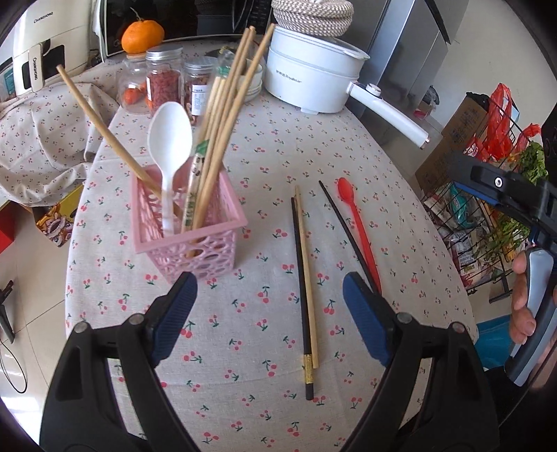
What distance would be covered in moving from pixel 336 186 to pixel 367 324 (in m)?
0.276

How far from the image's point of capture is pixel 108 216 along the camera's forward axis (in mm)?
217

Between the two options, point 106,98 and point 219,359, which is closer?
point 219,359

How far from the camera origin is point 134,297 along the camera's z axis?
17.8 centimetres

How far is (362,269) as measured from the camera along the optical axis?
25.1 cm

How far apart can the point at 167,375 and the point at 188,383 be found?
21mm

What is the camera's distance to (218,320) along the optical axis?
0.615 ft

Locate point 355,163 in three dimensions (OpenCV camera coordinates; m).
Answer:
(0.164, -0.104, 0.376)

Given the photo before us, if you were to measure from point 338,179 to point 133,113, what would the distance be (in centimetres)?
41.4

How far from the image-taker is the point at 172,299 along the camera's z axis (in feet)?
0.266

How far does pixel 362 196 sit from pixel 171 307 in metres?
0.326

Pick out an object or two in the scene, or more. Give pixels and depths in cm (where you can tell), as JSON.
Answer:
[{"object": "wooden chopstick", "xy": [306, 278], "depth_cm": 22.5}, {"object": "cherry-print tablecloth", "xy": [251, 146], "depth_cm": 33.7}, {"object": "white spoon", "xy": [170, 149], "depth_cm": 14.6}, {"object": "pink lattice holder", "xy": [189, 231]}, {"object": "red spoon", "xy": [358, 222], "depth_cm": 28.4}, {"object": "wire rack", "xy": [487, 222]}]

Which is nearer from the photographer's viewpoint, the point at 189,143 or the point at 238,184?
the point at 189,143

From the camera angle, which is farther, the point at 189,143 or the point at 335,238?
the point at 335,238

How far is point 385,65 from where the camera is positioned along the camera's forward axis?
1.362ft

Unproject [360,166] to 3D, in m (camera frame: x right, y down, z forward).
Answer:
(0.174, -0.099, 0.375)

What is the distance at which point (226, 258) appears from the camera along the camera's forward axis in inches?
7.21

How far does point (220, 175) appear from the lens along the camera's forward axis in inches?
6.29
